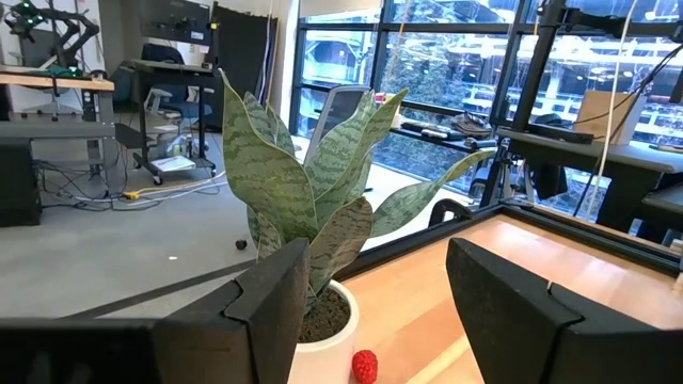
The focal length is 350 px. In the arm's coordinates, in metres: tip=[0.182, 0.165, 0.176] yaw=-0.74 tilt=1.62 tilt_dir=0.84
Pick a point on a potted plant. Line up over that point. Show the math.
Potted plant: at (310, 203)
Where the gripper would land: below the image
Error right in the image: about -0.028 m
Error up in the image: about 0.092 m
Image right, in the arm's axes = (cos(yaw), sin(yaw)) = (cos(-0.74), sin(-0.74)) = (0.738, -0.674)
Image up, in the arm's axes = (-sin(yaw), cos(yaw)) = (0.674, 0.738)
Move = error right * image right + error up * image up = -0.028 * (0.738, -0.674) + 0.092 * (0.674, 0.738) = (0.041, 0.087) m
New position = tip + move = (0.182, 0.165) + (0.041, 0.087) = (0.223, 0.252) m
Distance to move = sqrt(0.041^2 + 0.087^2) = 0.096 m
Lined up already (within 0.02 m)? 0.096 >= 0.02, so no
